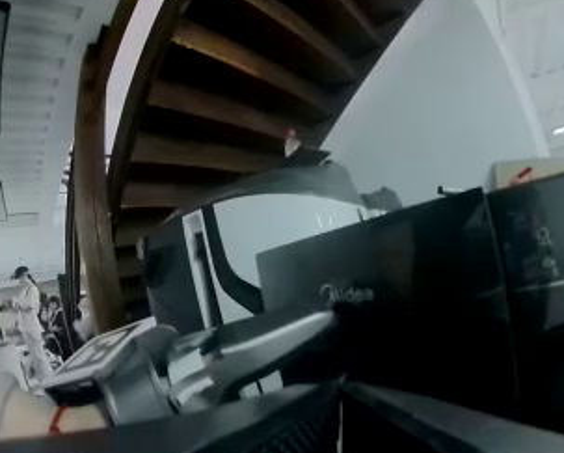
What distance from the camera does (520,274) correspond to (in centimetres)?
18.0

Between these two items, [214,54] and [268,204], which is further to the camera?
[214,54]

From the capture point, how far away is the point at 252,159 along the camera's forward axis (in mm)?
1825

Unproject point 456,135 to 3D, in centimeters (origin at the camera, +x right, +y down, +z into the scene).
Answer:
(101.2, -56.7, 141.0)

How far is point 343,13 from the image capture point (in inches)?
52.53

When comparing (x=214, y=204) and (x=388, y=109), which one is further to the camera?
(x=388, y=109)

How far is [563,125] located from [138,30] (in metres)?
5.66

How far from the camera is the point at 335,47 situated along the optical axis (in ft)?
5.09

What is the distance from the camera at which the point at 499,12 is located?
4.989 feet

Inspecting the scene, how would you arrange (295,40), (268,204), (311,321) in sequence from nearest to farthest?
(311,321) → (268,204) → (295,40)

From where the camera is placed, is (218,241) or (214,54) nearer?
(218,241)

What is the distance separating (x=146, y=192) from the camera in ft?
5.00

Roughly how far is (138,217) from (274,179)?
52.00 inches

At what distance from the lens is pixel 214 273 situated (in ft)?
2.17

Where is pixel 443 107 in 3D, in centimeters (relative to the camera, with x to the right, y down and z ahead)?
(94.6, -74.8, 144.0)

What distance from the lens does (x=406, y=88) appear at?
1.56 meters

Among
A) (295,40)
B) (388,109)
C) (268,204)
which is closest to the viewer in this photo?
(268,204)

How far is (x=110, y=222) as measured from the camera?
1399 mm

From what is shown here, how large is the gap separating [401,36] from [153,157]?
1.66 m

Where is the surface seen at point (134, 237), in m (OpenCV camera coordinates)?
(-0.876, 0.058, 1.635)

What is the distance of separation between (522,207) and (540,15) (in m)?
3.25

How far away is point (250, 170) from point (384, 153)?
0.87 m

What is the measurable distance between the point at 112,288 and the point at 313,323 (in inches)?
56.73
